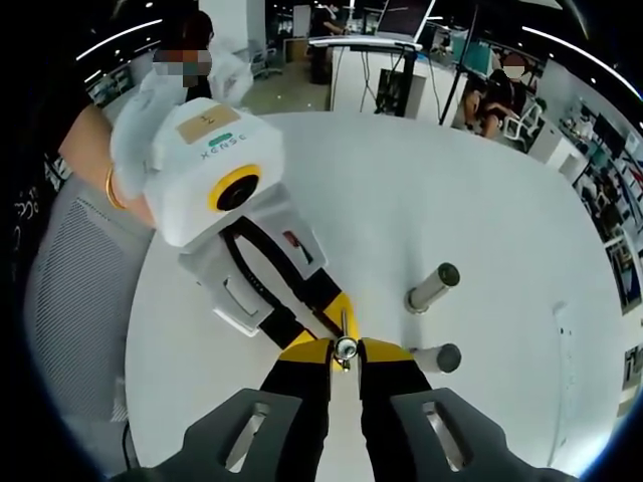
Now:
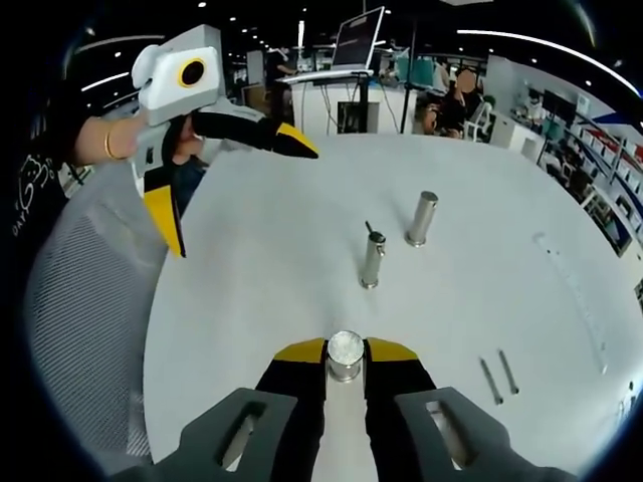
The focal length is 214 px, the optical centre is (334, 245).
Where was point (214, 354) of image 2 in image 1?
[179, 383]
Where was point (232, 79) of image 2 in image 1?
[276, 30]
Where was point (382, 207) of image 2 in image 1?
[391, 241]
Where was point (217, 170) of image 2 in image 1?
hidden
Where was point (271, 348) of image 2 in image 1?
[227, 396]
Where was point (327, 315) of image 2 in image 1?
hidden
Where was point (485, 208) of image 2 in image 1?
[517, 260]
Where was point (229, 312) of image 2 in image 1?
[193, 347]
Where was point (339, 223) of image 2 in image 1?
[329, 258]
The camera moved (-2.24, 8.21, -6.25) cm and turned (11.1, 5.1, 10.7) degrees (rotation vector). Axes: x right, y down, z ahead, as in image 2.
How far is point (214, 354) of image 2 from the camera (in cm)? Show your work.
Match in image 1: (179, 383)
Lens distortion: too large to triangulate
Estimated depth ~ 14.9 cm
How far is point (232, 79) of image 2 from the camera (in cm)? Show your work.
Match in image 1: (276, 30)
Lens distortion: too large to triangulate
Estimated depth ~ 289.1 cm
